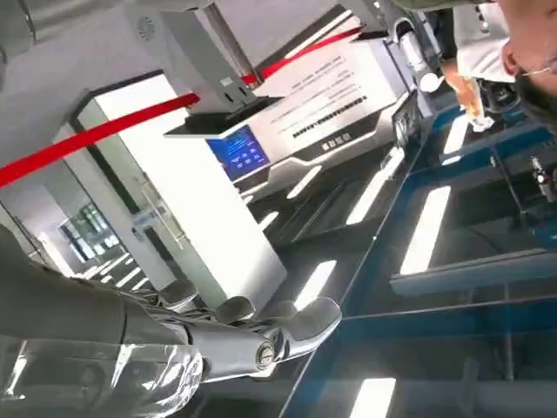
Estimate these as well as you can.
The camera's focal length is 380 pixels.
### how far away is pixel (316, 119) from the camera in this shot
7.22 meters

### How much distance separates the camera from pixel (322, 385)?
2.42 meters

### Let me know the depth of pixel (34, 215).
5.49 meters

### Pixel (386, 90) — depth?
6.30 meters

